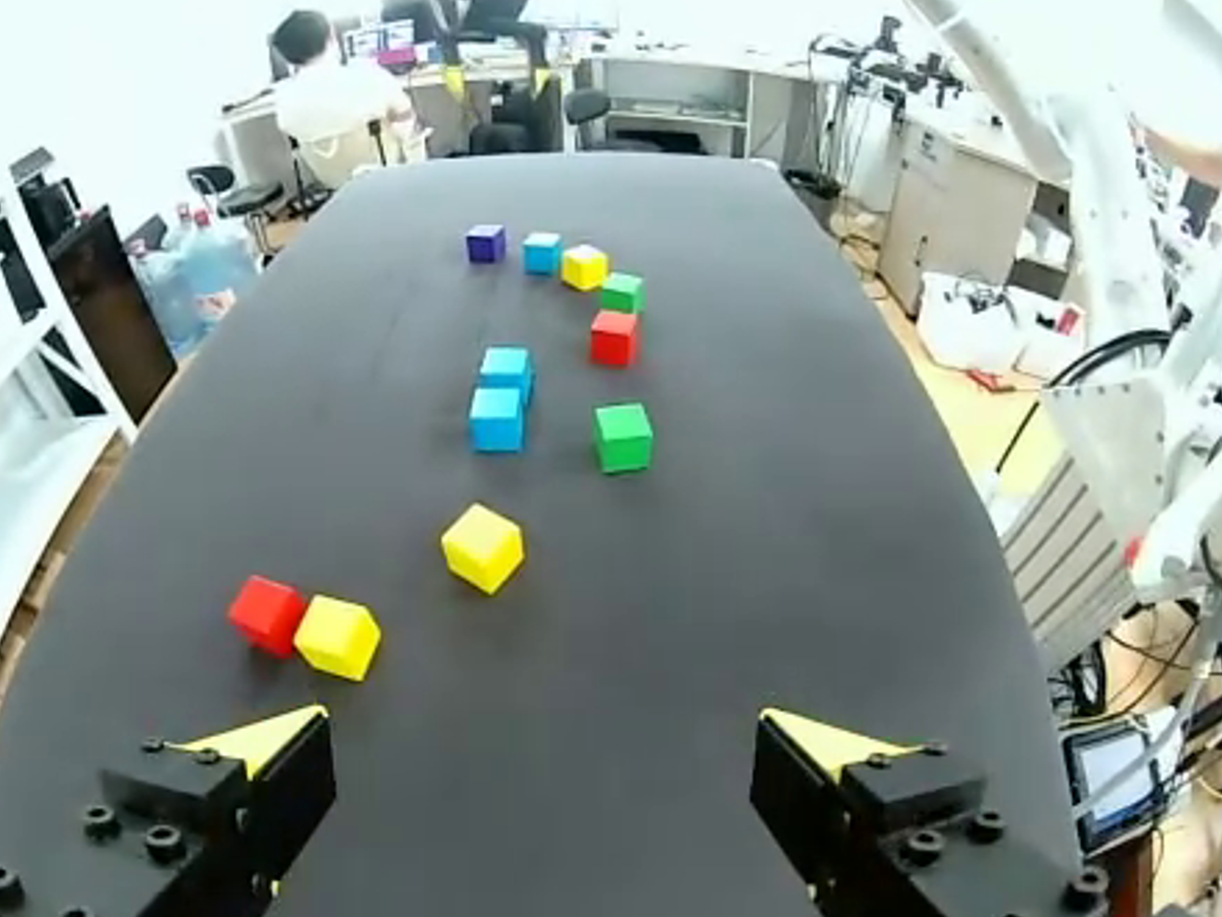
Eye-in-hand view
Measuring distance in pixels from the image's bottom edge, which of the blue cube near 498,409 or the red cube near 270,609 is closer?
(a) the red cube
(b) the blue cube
(a)
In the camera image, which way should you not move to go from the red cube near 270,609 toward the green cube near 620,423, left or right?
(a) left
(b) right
(a)
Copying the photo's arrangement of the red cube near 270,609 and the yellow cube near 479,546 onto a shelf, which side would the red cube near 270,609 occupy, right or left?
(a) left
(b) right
(a)
